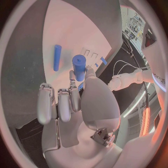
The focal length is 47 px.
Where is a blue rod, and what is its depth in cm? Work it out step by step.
Location: (57, 57)
Edges: (55, 71), (58, 44)
Apparent span = sqrt((58 - 55)^2 + (71 - 44)^2) = 27 px
Actual span: about 5.0 cm
Depth = focal length * actual span / apparent span = 47 * 5.0 / 27 = 8.7 cm
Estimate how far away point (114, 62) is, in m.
0.595
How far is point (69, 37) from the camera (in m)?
0.081
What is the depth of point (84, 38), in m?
0.104
